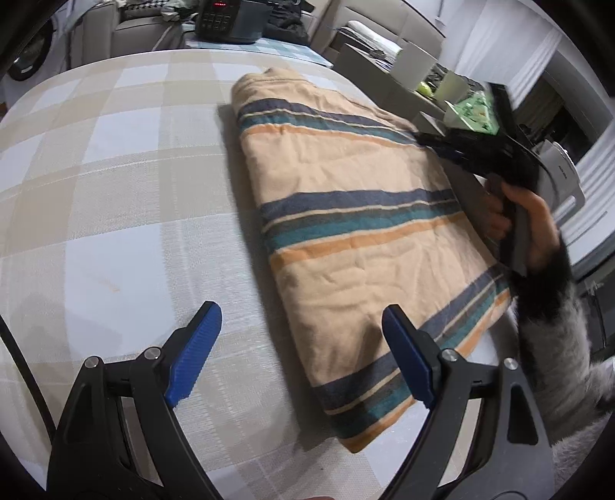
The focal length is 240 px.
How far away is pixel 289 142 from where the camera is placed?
0.175 metres

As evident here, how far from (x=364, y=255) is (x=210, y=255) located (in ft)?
0.326

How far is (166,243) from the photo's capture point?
13.1cm

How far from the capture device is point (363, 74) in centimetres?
56.4

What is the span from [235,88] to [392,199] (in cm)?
19.1

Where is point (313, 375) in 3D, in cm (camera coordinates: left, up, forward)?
(-0.6, -6.8, 10.8)

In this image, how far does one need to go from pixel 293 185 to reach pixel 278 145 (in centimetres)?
4.1

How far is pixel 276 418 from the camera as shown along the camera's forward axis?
0.336 feet

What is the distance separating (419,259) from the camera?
177 millimetres

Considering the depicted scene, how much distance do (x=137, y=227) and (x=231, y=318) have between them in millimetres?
86

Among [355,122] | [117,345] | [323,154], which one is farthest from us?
[355,122]

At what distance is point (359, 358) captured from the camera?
11.4 cm

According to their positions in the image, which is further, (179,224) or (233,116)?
(233,116)

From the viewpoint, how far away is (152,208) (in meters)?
0.137

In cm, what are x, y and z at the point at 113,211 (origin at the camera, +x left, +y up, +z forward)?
(13.0, 2.2, 12.3)

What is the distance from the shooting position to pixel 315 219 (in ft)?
0.483

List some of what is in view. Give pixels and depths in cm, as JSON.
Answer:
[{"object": "checked tablecloth", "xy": [115, 162], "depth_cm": 13.9}, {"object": "folded striped cloth", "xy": [346, 230], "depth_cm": 15.3}]

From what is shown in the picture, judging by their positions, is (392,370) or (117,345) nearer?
(117,345)
